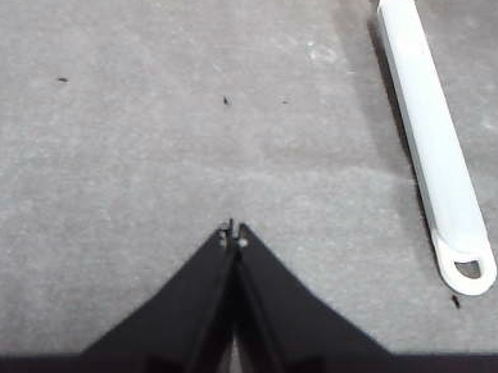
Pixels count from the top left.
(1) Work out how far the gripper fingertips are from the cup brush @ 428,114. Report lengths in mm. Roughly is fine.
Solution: About 154 millimetres
